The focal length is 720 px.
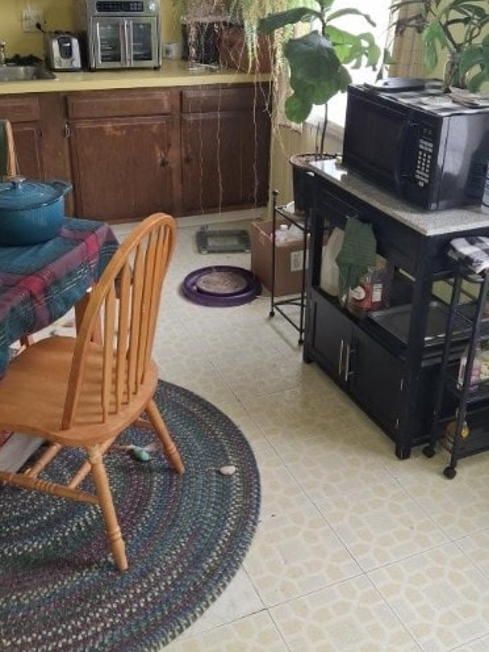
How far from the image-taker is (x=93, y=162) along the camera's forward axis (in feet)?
12.8

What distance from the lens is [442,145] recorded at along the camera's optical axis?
207 cm

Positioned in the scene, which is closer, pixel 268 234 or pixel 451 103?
pixel 451 103

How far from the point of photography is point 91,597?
74.2 inches

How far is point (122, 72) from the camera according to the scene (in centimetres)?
393

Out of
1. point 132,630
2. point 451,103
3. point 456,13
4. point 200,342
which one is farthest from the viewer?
point 200,342

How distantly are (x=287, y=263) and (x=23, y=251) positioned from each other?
1.61 metres

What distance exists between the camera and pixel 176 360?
2.93 metres

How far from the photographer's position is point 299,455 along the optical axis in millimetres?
2433

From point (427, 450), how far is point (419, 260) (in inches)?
27.3

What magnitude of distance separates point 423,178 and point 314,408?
0.96m

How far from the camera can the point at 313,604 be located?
1888 millimetres

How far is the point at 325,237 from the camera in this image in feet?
9.24

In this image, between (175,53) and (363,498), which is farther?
(175,53)

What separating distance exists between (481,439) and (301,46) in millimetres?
1474

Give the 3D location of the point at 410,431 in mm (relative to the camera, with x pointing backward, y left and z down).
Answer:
(-2379, -550, 350)

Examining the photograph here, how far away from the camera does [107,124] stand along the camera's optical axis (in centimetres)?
384

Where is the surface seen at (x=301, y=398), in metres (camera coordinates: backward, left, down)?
(-2.73, -0.22, 0.28)

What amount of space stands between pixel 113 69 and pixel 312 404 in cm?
231

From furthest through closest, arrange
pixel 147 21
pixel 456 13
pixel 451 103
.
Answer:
1. pixel 147 21
2. pixel 456 13
3. pixel 451 103

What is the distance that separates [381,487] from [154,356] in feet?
3.59

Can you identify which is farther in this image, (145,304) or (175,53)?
(175,53)

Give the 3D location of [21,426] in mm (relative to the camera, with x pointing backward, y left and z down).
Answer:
(-1801, 549, 248)
